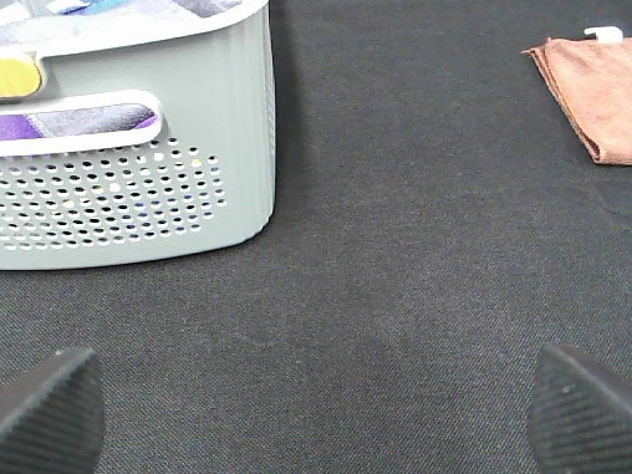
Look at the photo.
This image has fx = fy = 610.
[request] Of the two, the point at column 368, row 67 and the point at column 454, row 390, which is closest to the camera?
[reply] point at column 454, row 390
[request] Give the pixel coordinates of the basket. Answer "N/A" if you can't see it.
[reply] column 108, row 193
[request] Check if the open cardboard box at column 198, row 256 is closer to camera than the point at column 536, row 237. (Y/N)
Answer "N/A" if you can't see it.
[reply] N/A
